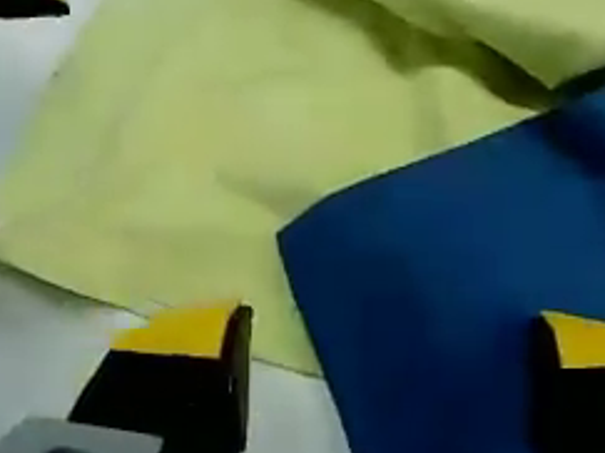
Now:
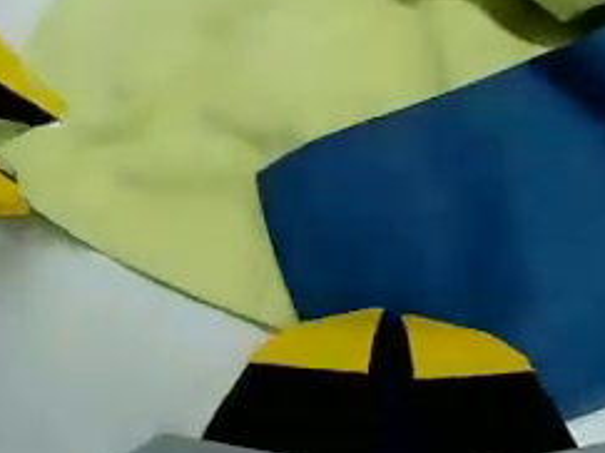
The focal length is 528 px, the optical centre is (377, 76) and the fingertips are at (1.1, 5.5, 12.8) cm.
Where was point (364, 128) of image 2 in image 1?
[369, 184]
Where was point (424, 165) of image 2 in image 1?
[429, 220]
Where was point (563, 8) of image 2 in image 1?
[551, 77]
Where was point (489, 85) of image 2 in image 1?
[484, 145]
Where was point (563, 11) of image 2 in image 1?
[551, 79]
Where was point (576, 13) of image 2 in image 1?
[563, 81]
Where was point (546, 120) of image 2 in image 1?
[539, 176]
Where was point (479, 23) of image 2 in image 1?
[472, 90]
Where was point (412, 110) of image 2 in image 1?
[413, 167]
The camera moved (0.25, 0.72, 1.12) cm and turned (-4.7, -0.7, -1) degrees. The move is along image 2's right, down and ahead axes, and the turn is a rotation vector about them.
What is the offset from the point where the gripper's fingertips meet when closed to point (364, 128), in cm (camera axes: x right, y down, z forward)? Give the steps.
Match in image 1: (369, 184)
Lens distortion: too large to triangulate
Estimated depth ≈ 14.2 cm
Right of the camera = (x − centre x) × depth / focal length = (364 − 377) × 14.2 / 528 = -0.3 cm
Down from the camera = (y − centre y) × depth / focal length = (128 − 76) × 14.2 / 528 = 1.4 cm
Offset = (right, down, depth) − fingertips = (-0.3, 1.4, 14.2) − (1.1, 5.5, 12.8) = (-1.4, -4.1, 1.4) cm
Between the fingers? no
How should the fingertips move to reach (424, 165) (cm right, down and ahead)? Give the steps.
Match in image 1: (429, 220)
Lens distortion: too large to triangulate
Estimated depth ≈ 13.3 cm
Right of the camera = (x − centre x) × depth / focal length = (424 − 377) × 13.3 / 528 = 1.2 cm
Down from the camera = (y − centre y) × depth / focal length = (165 − 76) × 13.3 / 528 = 2.2 cm
Offset = (right, down, depth) − fingertips = (1.2, 2.2, 13.3) − (1.1, 5.5, 12.8) = (0.1, -3.3, 0.5) cm
Between the fingers? no
